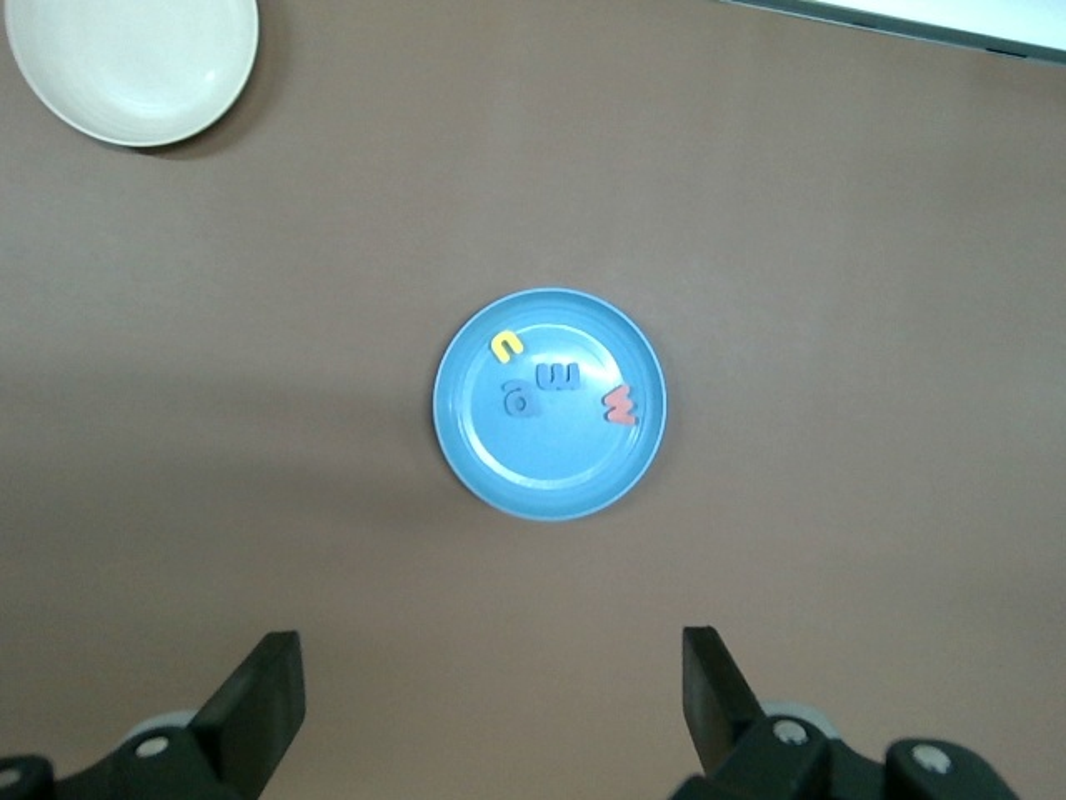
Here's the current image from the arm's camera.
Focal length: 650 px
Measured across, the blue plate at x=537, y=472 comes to 20 centimetres.
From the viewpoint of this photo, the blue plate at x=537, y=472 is 57 centimetres away.
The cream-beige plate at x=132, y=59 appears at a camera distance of 54 centimetres.
